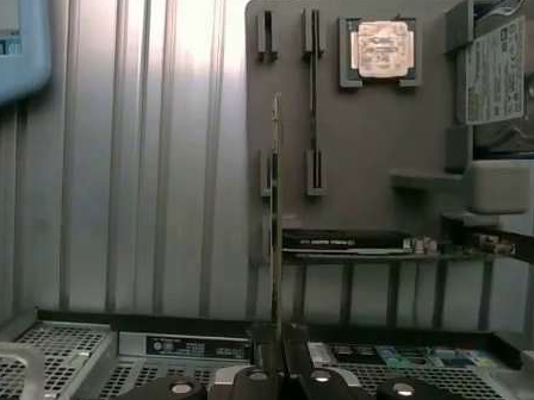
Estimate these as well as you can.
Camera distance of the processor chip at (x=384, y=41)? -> I'd estimate 363 millimetres.
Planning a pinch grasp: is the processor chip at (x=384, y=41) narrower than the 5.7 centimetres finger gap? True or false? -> True
